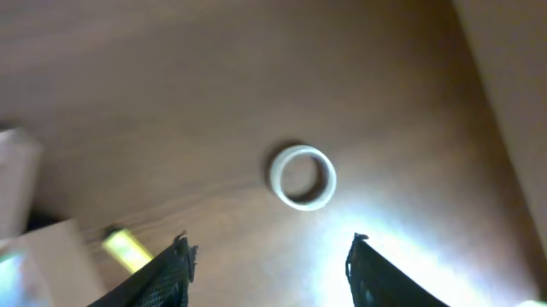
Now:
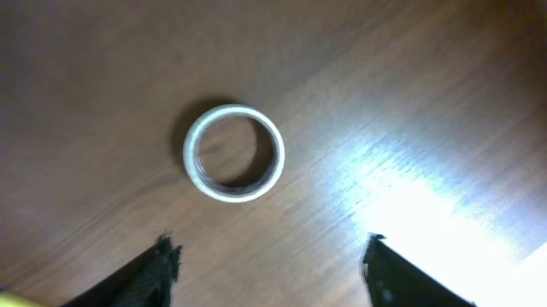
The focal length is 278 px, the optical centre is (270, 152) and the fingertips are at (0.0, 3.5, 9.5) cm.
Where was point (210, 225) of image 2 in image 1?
[273, 223]
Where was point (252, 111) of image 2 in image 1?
[322, 152]
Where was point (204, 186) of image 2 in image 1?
[281, 195]
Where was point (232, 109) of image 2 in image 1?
[309, 150]
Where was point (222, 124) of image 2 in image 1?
[300, 158]
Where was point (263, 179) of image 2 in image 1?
[319, 198]
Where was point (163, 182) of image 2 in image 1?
[246, 186]
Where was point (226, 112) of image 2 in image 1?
[305, 151]
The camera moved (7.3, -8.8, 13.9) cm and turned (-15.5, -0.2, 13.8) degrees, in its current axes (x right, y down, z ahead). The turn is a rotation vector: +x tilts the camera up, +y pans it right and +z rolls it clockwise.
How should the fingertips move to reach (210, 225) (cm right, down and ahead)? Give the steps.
Same point in image 1: (273, 223)
Lens distortion: small
Corrected for the turn = (273, 223) rotated by (15.5, 0.2, -13.8) degrees = (281, 144)
Shift in y = 144 - 225 = -81 px
Pixels from centre = 144 - 152 = -8 px
Depth = (focal length * move down - pixels from centre * move ahead) / shift = (278 * (-8.8) - (-8) * 13.9) / (-81) = (-2446.4 - (-111.2)) / (-81) = -2335.2 / (-81) = 28.8 cm
Right of the camera = (x - centre x) * depth / focal length = (210 - 270) * 28.8 / 278 = -6.2 cm
Down from the camera = (y - centre y) * depth / focal length = (225 - 152) * 28.8 / 278 = 7.6 cm
Offset = (right, down, depth) - fingertips = (-6.2, 7.6, 28.8) - (0.0, 3.5, 9.5) = (-6.2, 4.1, 19.3) cm
If I closed now, would that point be between the fingertips? no
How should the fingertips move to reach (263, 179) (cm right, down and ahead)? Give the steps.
Same point in image 1: (319, 198)
Lens distortion: small
Corrected for the turn = (319, 198) rotated by (15.5, 0.2, -13.8) degrees = (320, 110)
Shift in y = 110 - 179 = -69 px
Pixels from centre = 110 - 152 = -42 px
Depth = (focal length * move down - pixels from centre * move ahead) / shift = (278 * (-8.8) - (-42) * 13.9) / (-69) = (-2446.4 - (-583.8)) / (-69) = -1862.6 / (-69) = 27.0 cm
Right of the camera = (x - centre x) * depth / focal length = (263 - 270) * 27.0 / 278 = -0.7 cm
Down from the camera = (y - centre y) * depth / focal length = (179 - 152) * 27.0 / 278 = 2.6 cm
Offset = (right, down, depth) - fingertips = (-0.7, 2.6, 27.0) - (0.0, 3.5, 9.5) = (-0.7, -0.9, 17.5) cm
If I closed now, would that point be between the fingertips? no
